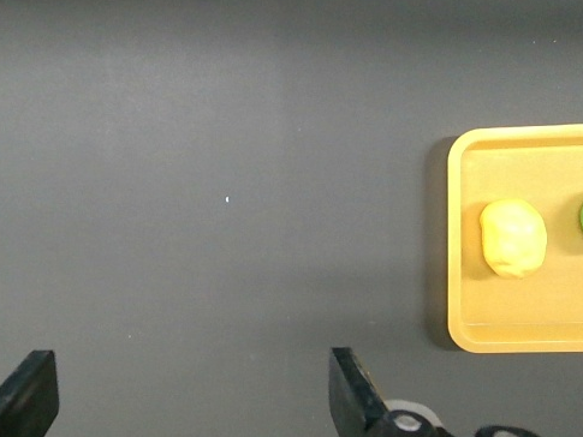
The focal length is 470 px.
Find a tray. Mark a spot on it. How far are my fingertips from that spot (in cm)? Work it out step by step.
Where the fingertips would meet: at (194, 379), depth ≈ 16.4 cm
Tray: at (549, 311), depth ≈ 56.4 cm
Ahead = object depth - fingertip depth = 56.4 - 16.4 = 40.0 cm
Right of the fingertips ≈ 40.9 cm
Down from the fingertips ≈ 7.0 cm
Distance = √(ahead² + right² + down²) = √(40.0² + 40.9² + 7.0²) = 57.6 cm
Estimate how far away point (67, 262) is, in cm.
60.3
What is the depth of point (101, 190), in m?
0.592
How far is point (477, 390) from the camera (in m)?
0.581
